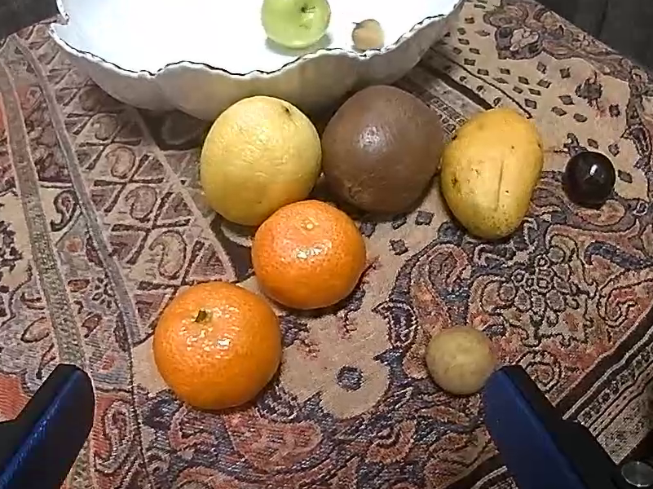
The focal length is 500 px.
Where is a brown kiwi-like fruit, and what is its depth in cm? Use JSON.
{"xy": [381, 147], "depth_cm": 21.7}
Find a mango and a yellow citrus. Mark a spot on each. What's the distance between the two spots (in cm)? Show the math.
Mango: pixel (490, 172), depth: about 21.5 cm
Yellow citrus: pixel (258, 160), depth: about 20.7 cm
Difference across the image: about 10.4 cm
Depth difference = 21.5 - 20.7 = 0.8 cm
Straight-line distance = sqrt(difference across the image^2 + depth difference^2) = sqrt(10.4^2 + 0.8^2) = 10.4 cm
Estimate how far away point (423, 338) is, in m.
0.195
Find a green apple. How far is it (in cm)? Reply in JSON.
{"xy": [296, 12], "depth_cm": 30.6}
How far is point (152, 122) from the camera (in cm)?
30.7
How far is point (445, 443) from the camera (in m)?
0.156
